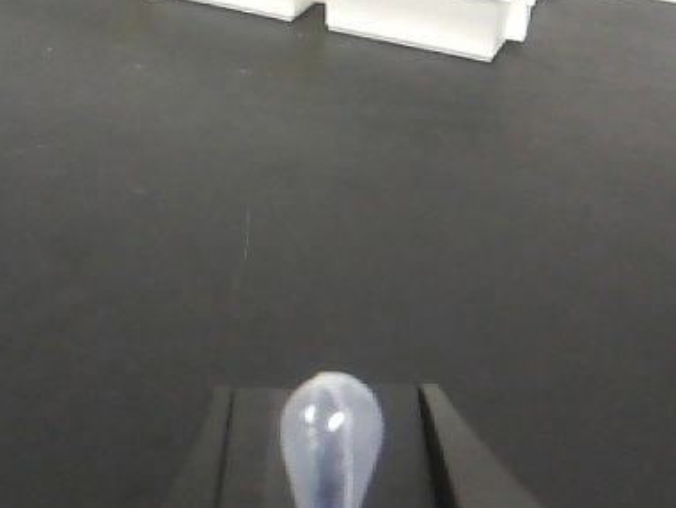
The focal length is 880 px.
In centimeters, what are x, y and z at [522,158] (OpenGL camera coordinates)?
(10.5, 5.4, -49.7)

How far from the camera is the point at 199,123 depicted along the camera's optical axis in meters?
0.513

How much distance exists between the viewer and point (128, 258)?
0.399 meters

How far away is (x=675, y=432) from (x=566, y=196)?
16.6cm

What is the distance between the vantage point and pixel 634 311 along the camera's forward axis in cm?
38.8

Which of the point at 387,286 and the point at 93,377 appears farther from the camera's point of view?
the point at 387,286

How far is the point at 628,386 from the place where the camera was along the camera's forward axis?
34.9cm

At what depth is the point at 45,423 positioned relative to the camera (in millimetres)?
316

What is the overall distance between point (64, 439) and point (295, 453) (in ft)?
0.767

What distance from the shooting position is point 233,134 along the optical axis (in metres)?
0.503

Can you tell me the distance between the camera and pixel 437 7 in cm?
59.7

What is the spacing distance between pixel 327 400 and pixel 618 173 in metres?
0.422

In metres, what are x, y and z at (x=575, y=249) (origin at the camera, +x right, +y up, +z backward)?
(0.115, 0.002, -0.425)

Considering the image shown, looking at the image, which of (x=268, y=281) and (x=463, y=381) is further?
(x=268, y=281)

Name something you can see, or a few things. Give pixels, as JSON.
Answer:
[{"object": "transparent chemical", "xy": [329, 469]}]

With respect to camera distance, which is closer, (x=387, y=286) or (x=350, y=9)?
(x=387, y=286)

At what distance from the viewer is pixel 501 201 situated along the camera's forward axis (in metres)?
0.458

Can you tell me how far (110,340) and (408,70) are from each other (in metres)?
0.317
